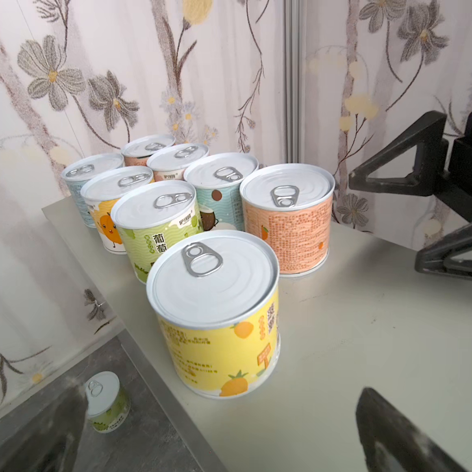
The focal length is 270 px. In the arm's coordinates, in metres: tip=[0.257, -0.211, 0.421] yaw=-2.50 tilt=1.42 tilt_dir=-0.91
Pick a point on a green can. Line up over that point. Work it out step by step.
Green can: pixel (155, 216)
Spot straight below the gripper: (237, 471)
Error right in the image ≈ -0.051 m
Error up in the image ≈ 0.144 m
Image right, in the arm's axes = (cos(yaw), sin(yaw)) = (cos(-2.50), sin(-2.50)) = (-0.801, -0.598)
Image up, in the arm's axes = (-sin(yaw), cos(yaw)) = (0.598, -0.801)
Move = error right × image right + error up × image up = -0.051 × (-0.801, -0.598) + 0.144 × (0.598, -0.801) = (0.127, -0.085) m
Target = tip + move = (0.257, -0.211) + (0.127, -0.085) = (0.384, -0.296) m
Length of the move = √(0.127² + (-0.085)²) = 0.153 m
Lined up before moving (within 0.02 m)? 0.153 ≥ 0.02, so no
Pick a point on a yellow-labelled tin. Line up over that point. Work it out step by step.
Yellow-labelled tin: pixel (212, 287)
Spot straight below the gripper: (237, 471)
Error right in the image ≈ -0.003 m
Error up in the image ≈ 0.057 m
Image right, in the arm's axes = (cos(yaw), sin(yaw)) = (cos(-2.50), sin(-2.50)) = (-0.801, -0.598)
Image up, in the arm's axes = (-sin(yaw), cos(yaw)) = (0.598, -0.801)
Move = error right × image right + error up × image up = -0.003 × (-0.801, -0.598) + 0.057 × (0.598, -0.801) = (0.036, -0.044) m
Target = tip + move = (0.257, -0.211) + (0.036, -0.044) = (0.293, -0.255) m
Length of the move = √(0.036² + (-0.044)²) = 0.057 m
Lined up before moving (within 0.02 m)? 0.057 ≥ 0.02, so no
